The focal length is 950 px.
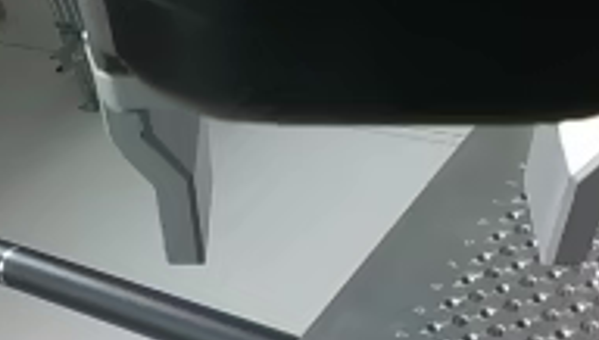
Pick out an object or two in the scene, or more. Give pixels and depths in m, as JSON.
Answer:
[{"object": "dark post", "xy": [20, 279], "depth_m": 0.646}]

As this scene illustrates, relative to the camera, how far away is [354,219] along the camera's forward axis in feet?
5.674

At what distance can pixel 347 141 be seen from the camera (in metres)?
1.947

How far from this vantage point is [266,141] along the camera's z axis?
2007 millimetres

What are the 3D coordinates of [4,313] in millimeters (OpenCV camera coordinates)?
(-547, 267, 1760)

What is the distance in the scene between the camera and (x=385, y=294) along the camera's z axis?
0.514 m

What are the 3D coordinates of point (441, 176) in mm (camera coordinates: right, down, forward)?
(89, 4, 596)

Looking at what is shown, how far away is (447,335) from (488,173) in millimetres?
144

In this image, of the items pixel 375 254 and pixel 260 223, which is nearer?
pixel 375 254

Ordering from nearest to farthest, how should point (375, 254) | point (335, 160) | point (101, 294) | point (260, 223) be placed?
point (375, 254) < point (101, 294) < point (260, 223) < point (335, 160)

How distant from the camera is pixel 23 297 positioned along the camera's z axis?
5.863ft

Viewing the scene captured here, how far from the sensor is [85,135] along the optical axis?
7.161 feet

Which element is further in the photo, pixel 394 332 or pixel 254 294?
pixel 254 294

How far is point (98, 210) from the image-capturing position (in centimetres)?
192.5

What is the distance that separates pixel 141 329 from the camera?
0.589 metres

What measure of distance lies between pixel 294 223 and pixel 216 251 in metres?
0.153

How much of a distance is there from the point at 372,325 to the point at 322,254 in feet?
3.847

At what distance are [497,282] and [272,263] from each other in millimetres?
1182
